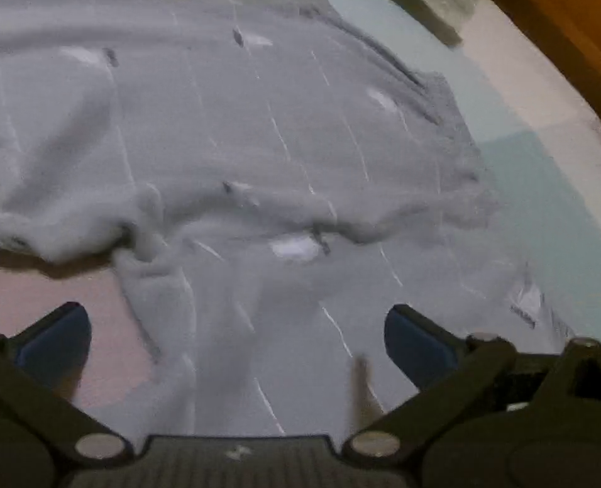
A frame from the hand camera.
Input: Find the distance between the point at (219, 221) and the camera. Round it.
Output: 18 cm.
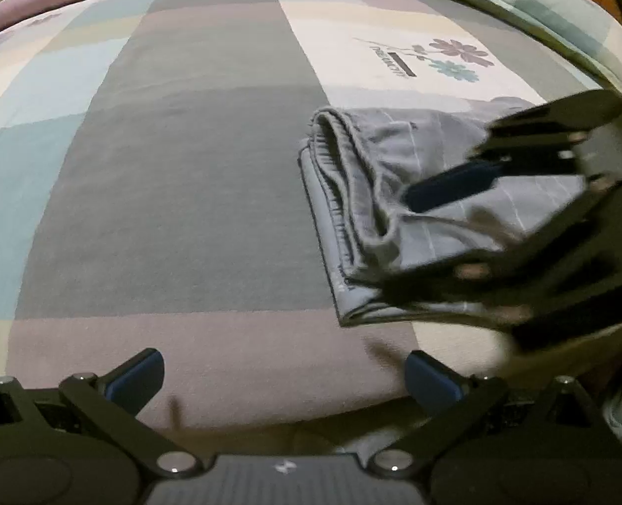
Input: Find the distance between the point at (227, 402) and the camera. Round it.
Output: 17 cm.
